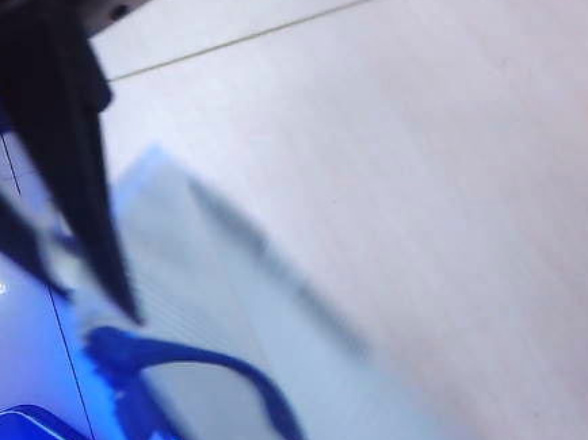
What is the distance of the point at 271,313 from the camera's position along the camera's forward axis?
1.336 ft

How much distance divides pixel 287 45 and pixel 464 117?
5.94 inches

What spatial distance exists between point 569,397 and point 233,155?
27.7cm

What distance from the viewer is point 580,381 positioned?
0.406 m

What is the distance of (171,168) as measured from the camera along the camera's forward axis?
0.448 metres

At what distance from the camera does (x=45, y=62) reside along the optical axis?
0.503ft

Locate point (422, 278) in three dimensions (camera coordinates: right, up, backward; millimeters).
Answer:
(87, -40, -428)

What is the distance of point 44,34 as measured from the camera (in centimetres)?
15.2

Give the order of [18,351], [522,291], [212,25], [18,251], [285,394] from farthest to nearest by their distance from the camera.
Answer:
[18,351] → [212,25] → [522,291] → [285,394] → [18,251]

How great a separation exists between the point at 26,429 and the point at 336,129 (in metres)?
0.819

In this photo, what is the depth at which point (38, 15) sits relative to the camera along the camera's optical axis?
0.150 m

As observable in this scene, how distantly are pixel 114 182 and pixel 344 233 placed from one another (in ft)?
0.556

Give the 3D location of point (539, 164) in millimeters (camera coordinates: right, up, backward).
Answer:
(183, 41, -474)

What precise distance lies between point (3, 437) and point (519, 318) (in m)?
0.888

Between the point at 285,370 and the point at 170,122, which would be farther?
the point at 170,122

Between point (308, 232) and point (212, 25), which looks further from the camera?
point (212, 25)

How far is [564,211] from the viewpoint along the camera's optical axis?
45.8 centimetres

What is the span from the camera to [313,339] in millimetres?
403

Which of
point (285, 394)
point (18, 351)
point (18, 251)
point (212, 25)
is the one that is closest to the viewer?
point (18, 251)

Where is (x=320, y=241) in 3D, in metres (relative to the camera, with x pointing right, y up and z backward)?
(0.018, -0.015, -0.433)

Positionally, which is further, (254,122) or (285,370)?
(254,122)

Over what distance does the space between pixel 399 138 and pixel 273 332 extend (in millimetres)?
180

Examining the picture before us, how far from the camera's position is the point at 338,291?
418mm
